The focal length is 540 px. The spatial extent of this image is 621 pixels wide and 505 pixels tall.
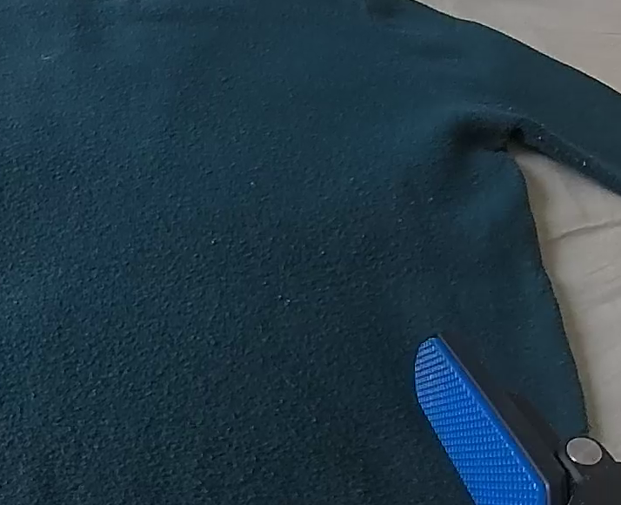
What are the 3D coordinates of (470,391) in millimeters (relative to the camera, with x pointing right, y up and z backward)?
(31, -26, -98)

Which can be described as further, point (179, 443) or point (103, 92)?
point (103, 92)

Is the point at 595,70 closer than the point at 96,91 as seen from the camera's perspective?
No

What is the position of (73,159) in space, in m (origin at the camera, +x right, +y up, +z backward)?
(-0.121, 0.047, -0.257)

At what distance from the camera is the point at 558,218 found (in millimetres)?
323

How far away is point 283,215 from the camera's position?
27.0cm

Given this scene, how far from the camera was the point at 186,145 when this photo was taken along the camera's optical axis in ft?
0.909

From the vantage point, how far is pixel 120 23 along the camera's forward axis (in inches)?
12.47

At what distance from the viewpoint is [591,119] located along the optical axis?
0.380 metres

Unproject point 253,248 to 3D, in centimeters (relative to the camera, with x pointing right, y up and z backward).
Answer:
(-2.7, 0.2, -25.6)

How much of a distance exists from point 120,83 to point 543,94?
0.305 metres

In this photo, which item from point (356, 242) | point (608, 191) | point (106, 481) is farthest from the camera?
point (608, 191)

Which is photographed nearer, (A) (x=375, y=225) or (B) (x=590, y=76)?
(A) (x=375, y=225)

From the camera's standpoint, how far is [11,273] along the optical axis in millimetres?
220

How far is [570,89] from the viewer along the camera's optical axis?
15.61 inches

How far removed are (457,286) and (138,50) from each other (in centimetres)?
23.3

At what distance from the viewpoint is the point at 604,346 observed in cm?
28.0

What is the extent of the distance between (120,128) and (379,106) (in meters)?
0.157

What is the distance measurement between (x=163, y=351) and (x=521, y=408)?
0.543 feet

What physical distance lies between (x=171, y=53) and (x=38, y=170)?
11.6 centimetres

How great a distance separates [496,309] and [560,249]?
0.077m

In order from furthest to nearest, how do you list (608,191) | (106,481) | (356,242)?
(608,191), (356,242), (106,481)

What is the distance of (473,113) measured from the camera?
13.26 inches
